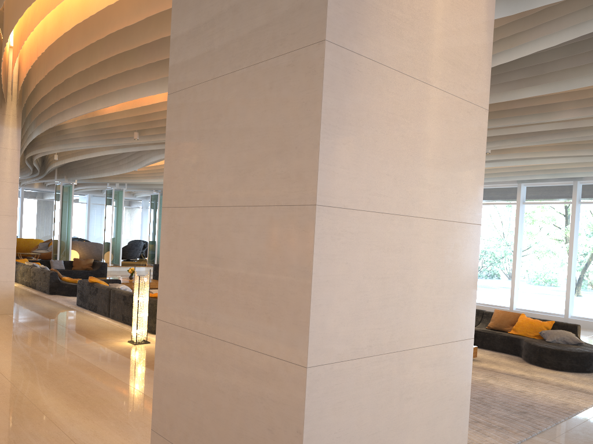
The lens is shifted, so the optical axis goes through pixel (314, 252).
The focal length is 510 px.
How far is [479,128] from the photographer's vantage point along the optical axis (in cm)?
274

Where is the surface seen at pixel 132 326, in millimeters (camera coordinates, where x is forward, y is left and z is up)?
(7917, 2796, -1163)

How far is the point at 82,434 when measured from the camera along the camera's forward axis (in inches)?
170

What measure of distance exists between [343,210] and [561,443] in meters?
3.92

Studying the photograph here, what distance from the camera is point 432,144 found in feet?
8.04

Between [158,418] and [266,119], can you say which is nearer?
[266,119]

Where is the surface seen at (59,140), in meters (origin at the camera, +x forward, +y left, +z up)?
(11.71, 5.80, 2.53)

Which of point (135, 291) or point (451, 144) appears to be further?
point (135, 291)

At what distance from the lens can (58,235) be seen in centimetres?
1958

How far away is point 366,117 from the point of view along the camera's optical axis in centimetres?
212

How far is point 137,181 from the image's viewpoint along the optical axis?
18915 millimetres

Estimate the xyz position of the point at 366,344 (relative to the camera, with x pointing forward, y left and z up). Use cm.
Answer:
(220, -22, -40)

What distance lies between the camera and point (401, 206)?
231 centimetres

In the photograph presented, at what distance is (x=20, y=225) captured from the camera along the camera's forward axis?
25.0 metres

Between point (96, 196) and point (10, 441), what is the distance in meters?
25.7

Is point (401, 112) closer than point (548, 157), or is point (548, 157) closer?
point (401, 112)

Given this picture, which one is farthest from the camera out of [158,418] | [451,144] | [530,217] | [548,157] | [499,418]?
[530,217]

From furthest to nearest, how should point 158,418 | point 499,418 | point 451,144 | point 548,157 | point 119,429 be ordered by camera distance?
point 548,157 → point 499,418 → point 119,429 → point 158,418 → point 451,144

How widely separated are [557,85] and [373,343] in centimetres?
469

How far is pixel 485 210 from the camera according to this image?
561 inches

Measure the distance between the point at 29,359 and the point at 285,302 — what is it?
5.88 meters

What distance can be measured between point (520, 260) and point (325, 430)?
41.5ft

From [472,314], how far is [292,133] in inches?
57.2
